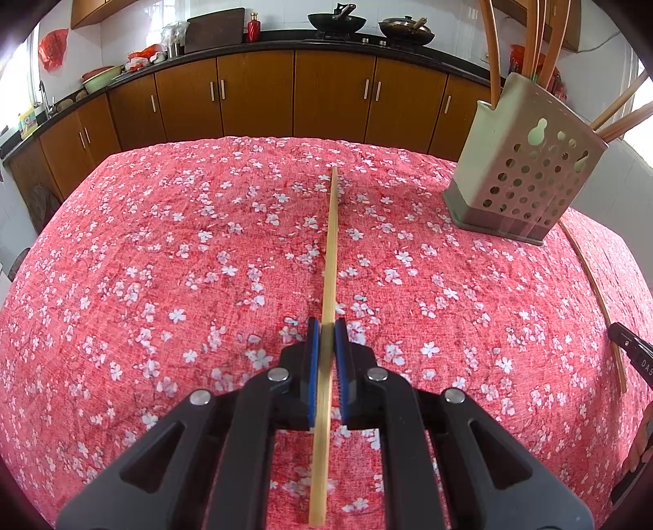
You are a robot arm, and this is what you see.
> What's the range from the camera to point (x=368, y=201)?
approximately 8.0 inches
> What distance separates point (x=260, y=464) from the camera?
approximately 1.6 inches
> Estimate the camera's range to point (x=298, y=467).
approximately 3.3 inches
> What's nearer the camera in this picture, point (x=315, y=157) or point (x=534, y=274)?
point (x=534, y=274)
> From the camera, how far is point (x=155, y=176)?
approximately 8.4 inches
> From this vantage point, how far off is point (x=361, y=118)?
approximately 43.3 inches
> How far are point (x=361, y=118) and point (x=368, y=201) from each other?
approximately 44.9 inches
